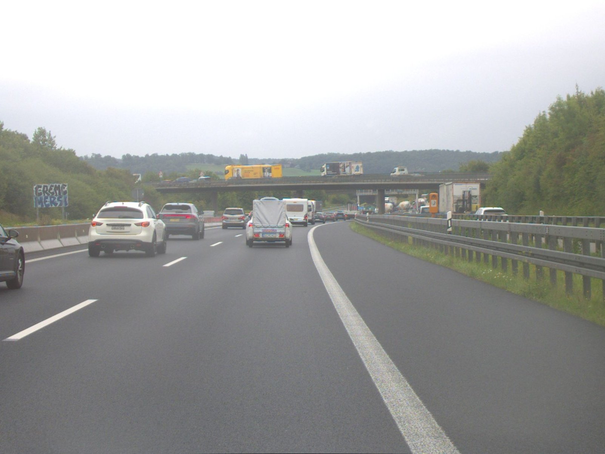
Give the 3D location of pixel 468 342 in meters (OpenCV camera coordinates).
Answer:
(1.87, 1.29, 14.63)

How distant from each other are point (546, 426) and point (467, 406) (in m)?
1.00

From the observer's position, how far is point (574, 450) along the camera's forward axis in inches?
329

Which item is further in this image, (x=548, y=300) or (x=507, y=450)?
(x=548, y=300)

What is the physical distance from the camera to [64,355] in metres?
13.2

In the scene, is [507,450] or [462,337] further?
[462,337]

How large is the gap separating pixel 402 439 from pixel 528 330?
770cm

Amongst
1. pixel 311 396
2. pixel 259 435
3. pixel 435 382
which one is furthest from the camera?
pixel 435 382

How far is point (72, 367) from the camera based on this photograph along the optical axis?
1211 cm

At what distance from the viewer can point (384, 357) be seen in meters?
13.1

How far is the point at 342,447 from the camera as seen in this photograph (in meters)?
8.15

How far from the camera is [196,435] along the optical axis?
28.7ft

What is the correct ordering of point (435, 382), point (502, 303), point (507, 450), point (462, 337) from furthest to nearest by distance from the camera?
point (502, 303), point (462, 337), point (435, 382), point (507, 450)

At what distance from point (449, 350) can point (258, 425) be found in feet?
16.4

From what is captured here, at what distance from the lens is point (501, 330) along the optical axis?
52.5 feet

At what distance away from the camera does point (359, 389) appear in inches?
424

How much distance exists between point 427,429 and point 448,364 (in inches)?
152

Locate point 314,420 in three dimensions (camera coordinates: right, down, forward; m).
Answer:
(0.09, 1.38, 9.32)

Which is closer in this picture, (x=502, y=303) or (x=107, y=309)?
(x=107, y=309)

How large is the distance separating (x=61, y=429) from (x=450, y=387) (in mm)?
3586

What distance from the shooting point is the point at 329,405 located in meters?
10.0

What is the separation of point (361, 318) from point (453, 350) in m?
3.86

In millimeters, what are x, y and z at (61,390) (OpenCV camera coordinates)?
(-1992, 1345, 10714)
